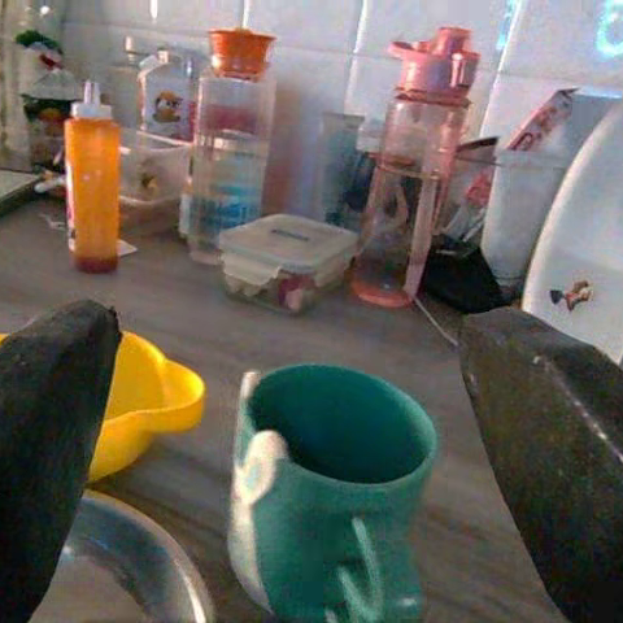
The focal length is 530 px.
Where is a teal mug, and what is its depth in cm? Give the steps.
Pixel: (322, 558)
Endpoints: (232, 486), (418, 503)
Span in the image = √((418 − 232)² + (503 − 486)²) = 187 px
True span ≈ 7.0 cm
Depth = focal length × true span / span in the image = 530 × 7.0 / 187 = 19.8 cm
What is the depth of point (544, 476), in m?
0.072
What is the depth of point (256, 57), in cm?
53.0
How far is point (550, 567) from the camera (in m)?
0.072
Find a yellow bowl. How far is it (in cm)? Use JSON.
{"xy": [155, 396], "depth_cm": 28.9}
